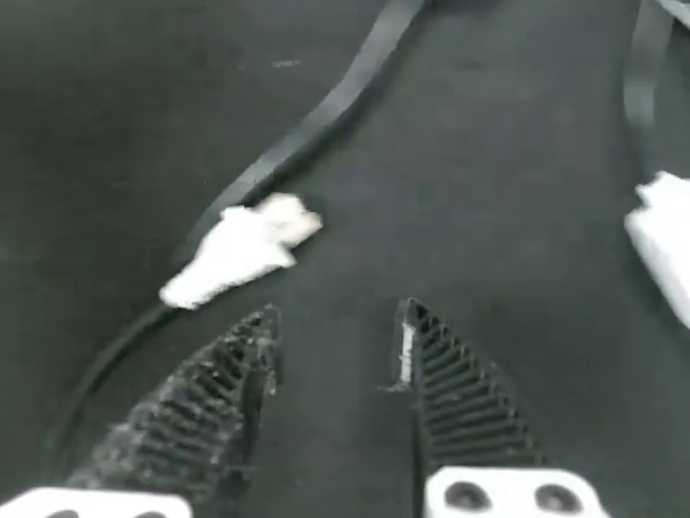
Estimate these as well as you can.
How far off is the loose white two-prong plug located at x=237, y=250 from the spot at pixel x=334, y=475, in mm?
About 87 mm apart.
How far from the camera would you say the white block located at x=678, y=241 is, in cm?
Close to 17.8 cm.
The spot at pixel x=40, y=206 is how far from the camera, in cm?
It's about 17.5 cm away.
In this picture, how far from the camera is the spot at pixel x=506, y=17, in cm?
Estimated at 17.9 cm.
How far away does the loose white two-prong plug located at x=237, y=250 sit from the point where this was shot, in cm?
Looks like 17.3 cm.
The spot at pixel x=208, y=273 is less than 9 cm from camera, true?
Nope.
